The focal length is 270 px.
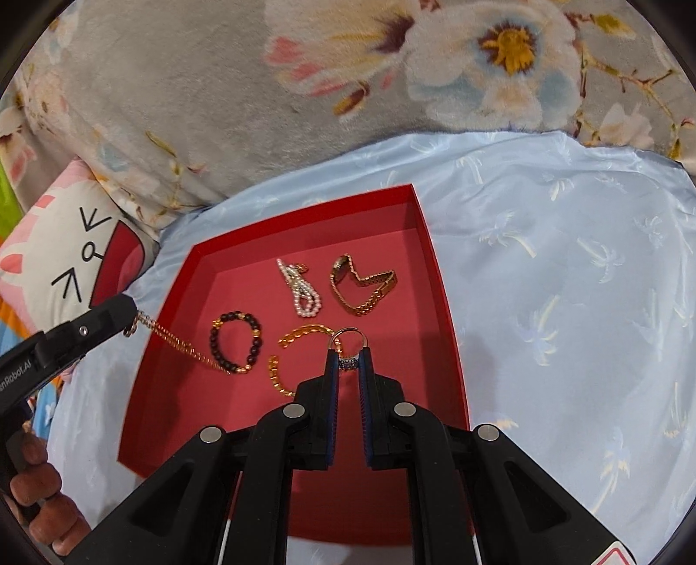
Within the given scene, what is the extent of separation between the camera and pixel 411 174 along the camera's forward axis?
0.828 ft

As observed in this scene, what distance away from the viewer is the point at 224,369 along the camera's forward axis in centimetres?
20.6

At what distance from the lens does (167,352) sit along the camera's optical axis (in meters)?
0.21

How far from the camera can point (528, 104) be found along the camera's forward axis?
0.21 metres

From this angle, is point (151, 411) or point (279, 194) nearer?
point (151, 411)

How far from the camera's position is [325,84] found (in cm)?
23.7

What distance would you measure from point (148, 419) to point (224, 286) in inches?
6.53

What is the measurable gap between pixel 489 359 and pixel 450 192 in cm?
15.5

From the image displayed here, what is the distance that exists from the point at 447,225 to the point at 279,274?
16.6 centimetres

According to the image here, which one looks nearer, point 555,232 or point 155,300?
point 555,232

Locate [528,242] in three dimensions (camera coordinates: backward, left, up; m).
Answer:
(-0.184, -0.147, 0.041)

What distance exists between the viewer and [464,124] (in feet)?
0.86

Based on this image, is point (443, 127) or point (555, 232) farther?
point (443, 127)

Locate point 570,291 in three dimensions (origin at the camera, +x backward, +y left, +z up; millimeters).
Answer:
(-150, -163, 1)

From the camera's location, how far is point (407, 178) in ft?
0.82

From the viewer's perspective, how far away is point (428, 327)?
181mm

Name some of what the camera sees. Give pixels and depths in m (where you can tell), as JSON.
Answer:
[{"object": "bedsheet", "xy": [566, 304], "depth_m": 0.148}, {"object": "white cat-face pillow", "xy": [65, 257]}, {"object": "red tray", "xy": [413, 311], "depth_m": 0.192}, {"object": "gold chain bracelet", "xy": [275, 361]}, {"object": "silver ring", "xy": [348, 337]}, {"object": "gold watch-like band", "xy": [363, 289]}]

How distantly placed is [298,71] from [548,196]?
0.29 meters
